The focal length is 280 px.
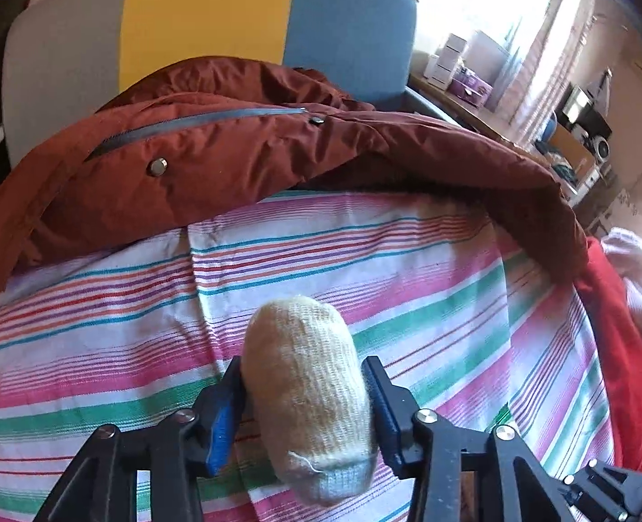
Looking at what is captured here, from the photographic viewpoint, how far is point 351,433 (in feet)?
0.249

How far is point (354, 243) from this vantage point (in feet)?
0.651

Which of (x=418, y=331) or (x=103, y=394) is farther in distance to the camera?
(x=418, y=331)

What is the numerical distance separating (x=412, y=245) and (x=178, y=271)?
172mm

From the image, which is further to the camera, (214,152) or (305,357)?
(214,152)

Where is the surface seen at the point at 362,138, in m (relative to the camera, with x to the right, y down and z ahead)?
(0.032, -0.094, 0.199)

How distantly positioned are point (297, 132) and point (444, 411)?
205mm

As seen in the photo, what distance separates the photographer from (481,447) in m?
0.059

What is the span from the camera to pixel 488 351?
0.169 metres

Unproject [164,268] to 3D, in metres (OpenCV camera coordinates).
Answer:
(-0.091, 0.003, 0.145)

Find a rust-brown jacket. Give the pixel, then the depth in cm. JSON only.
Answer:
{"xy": [221, 153], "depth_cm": 14.9}

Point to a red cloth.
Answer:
[619, 357]

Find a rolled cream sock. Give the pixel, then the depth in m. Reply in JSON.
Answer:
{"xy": [311, 389], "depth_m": 0.081}

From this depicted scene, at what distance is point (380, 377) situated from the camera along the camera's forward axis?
97 mm

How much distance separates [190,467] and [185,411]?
0.020 meters

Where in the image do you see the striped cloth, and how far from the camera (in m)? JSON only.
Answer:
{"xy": [424, 289], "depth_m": 0.190}

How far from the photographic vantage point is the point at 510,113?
1.015m

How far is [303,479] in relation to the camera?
7.0 centimetres

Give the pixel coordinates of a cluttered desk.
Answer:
(574, 144)

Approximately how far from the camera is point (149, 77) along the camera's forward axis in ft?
0.636

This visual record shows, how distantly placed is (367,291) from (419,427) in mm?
111
